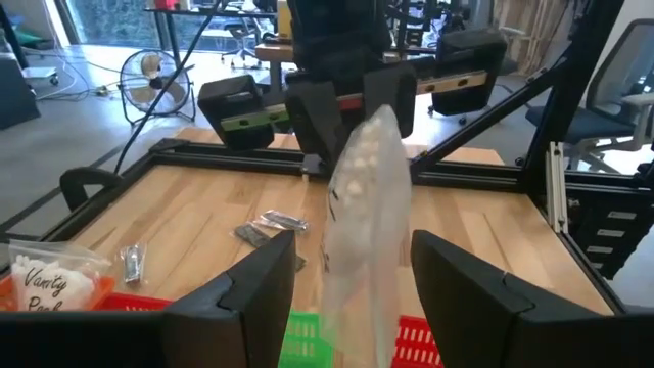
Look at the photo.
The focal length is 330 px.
How long is a straight line from the fingertips to the green basket at pixel 305,349? Reply in plain English.
=> Something like 25.5 centimetres.
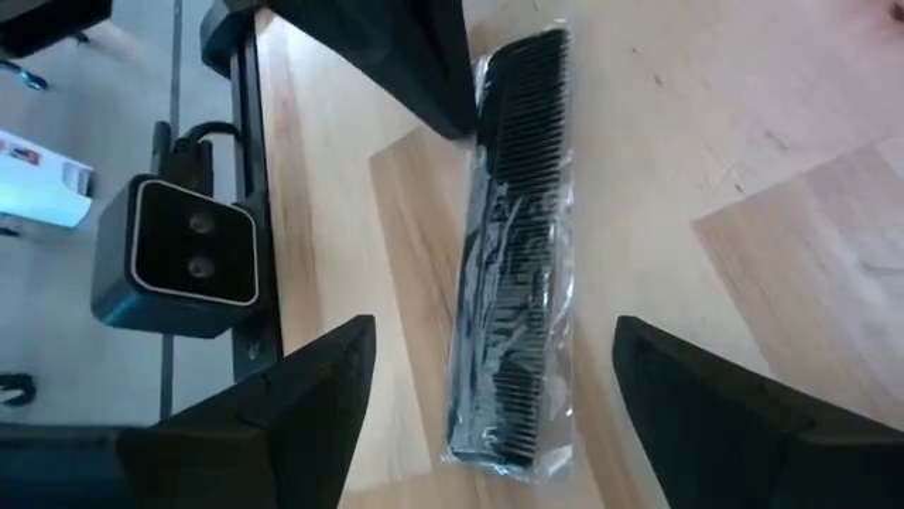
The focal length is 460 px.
How long is a straight line from the fingertips to the dark comb at pixel 503,320? Reply in plain English.
=> Something like 1.8 centimetres.
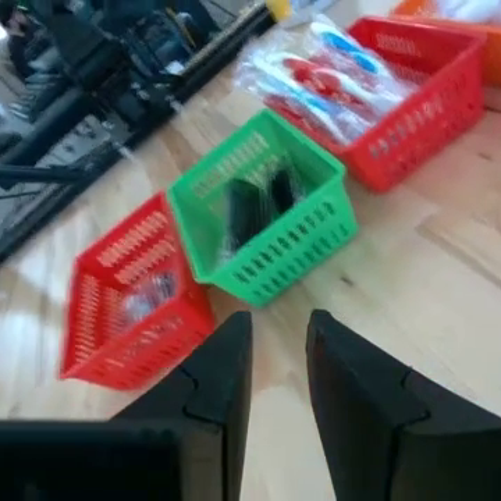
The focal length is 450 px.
How long is a straight line from the fingertips to the green basket at pixel 315,228? Reply in plain English.
=> Something like 18.3 centimetres.
